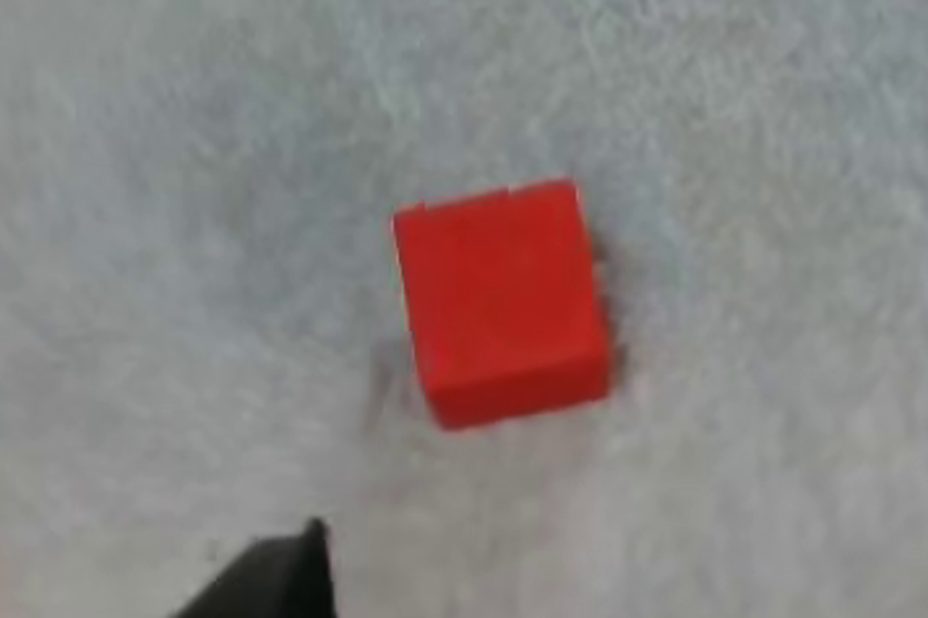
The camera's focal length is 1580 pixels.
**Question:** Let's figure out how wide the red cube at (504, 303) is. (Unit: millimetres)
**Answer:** I'd put it at 41 mm.

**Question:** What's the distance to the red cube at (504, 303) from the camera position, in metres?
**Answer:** Its depth is about 0.329 m.

